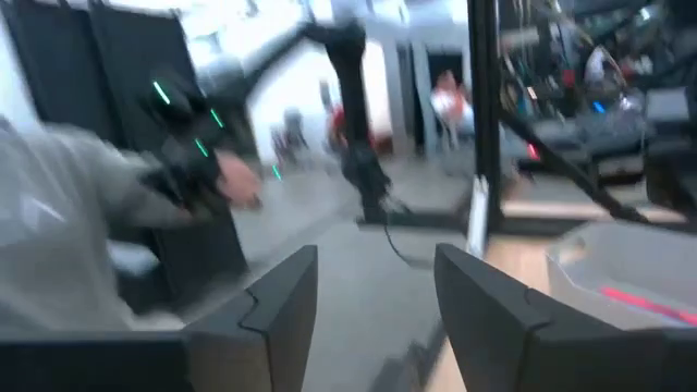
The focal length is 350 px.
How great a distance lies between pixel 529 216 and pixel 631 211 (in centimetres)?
16.2

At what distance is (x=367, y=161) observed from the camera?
2.361 ft

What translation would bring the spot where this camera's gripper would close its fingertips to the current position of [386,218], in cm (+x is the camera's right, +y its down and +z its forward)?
(7.6, 2.4, 64.1)

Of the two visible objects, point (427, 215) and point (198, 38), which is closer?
point (427, 215)

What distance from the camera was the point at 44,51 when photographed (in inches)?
58.38

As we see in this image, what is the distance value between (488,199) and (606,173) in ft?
1.05

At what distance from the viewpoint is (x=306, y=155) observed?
5.59 meters

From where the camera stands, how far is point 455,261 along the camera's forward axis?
91 millimetres

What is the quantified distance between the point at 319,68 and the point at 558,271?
210.64 inches

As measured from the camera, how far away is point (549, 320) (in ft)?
0.20

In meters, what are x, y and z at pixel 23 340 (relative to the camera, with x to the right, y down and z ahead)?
(-0.031, 0.014, 0.033)

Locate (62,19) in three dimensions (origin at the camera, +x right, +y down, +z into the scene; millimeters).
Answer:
(-1243, -790, 1536)

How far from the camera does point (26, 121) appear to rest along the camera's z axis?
1533 millimetres

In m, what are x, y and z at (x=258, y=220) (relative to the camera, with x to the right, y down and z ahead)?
(-0.917, 0.234, 3.739)

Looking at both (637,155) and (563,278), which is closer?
(637,155)

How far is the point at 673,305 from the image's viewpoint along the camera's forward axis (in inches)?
15.69

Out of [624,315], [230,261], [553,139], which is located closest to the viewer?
[624,315]

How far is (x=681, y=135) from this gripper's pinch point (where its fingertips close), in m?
0.28

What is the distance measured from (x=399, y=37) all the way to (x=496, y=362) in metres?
5.60

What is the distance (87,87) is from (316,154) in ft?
13.21

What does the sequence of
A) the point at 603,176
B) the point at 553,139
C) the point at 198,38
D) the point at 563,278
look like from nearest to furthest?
the point at 603,176
the point at 563,278
the point at 553,139
the point at 198,38

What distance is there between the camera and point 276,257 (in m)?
2.77

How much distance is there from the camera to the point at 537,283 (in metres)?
0.48

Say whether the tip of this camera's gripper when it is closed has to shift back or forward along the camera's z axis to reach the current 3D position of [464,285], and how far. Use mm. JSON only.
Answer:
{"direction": "back", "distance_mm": 25}

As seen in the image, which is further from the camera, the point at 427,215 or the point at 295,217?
the point at 295,217

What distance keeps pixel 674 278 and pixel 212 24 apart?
17.402 ft

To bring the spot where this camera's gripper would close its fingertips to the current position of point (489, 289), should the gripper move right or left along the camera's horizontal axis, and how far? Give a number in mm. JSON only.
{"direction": "right", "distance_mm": 20}
